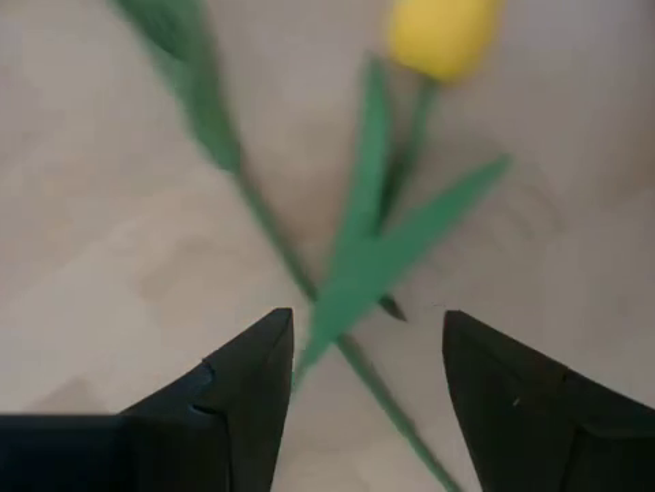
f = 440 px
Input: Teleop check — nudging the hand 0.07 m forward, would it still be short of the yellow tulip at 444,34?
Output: No.
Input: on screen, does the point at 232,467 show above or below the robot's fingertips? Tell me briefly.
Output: The point at 232,467 appears below the robot's fingertips in the picture.
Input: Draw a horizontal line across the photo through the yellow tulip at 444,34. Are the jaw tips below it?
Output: Yes.
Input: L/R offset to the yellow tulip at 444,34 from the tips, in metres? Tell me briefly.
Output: Measured left/right from the fingertips, the yellow tulip at 444,34 sits 0.024 m right.
